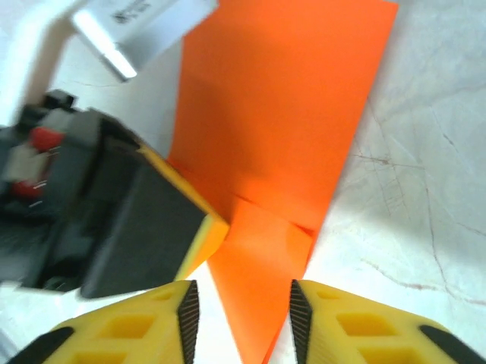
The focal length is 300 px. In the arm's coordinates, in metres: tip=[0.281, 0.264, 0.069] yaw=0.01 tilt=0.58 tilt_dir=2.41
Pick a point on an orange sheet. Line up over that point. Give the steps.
Orange sheet: pixel (277, 73)
Going straight down, the gripper lands at: (295, 245)
Error right in the picture ~ -0.008 m
Error up in the picture ~ 0.082 m
Picture right, in the arm's axes = (cos(yaw), sin(yaw)) = (cos(0.01), sin(0.01)) = (1.000, 0.010)
Picture up, in the arm's axes = (-sin(yaw), cos(yaw)) = (-0.010, 1.000)
Move = error right * picture right + error up * picture up = -0.008 * (1.000, 0.010) + 0.082 * (-0.010, 1.000) = (-0.009, 0.082) m
Goal = tip + move = (0.281, 0.264) + (-0.009, 0.082) = (0.272, 0.346) m
Distance to move = sqrt((-0.009)**2 + 0.082**2) = 0.082 m
Already lined up (within 0.02 m)? 0.082 >= 0.02, so no
